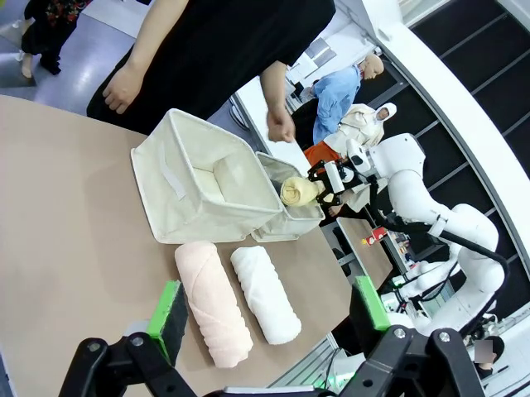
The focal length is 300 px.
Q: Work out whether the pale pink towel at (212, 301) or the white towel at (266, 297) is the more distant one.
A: white towel
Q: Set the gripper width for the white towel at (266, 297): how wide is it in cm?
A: 8.0
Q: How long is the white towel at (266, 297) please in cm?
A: 21.2
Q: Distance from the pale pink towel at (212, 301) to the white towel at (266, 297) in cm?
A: 15.3
